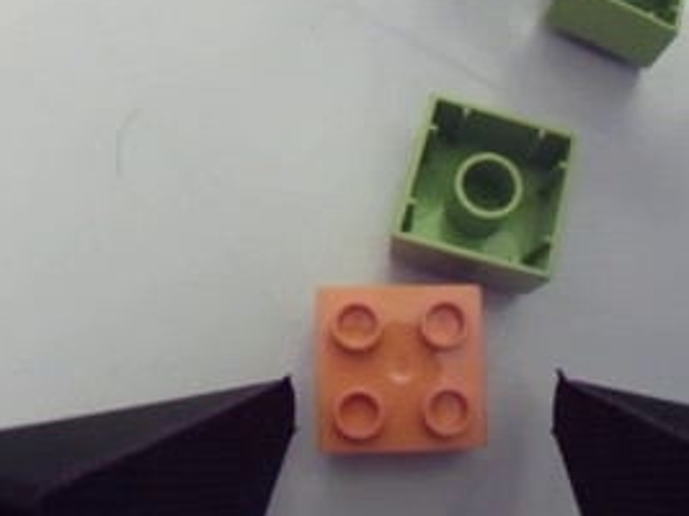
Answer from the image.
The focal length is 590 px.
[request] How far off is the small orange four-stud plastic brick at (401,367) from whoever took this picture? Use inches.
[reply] about 4.1 inches
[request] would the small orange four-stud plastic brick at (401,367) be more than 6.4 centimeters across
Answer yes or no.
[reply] no
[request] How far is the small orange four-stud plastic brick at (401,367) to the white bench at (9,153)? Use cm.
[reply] about 12.0 centimeters
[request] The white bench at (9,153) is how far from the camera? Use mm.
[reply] about 129 millimeters
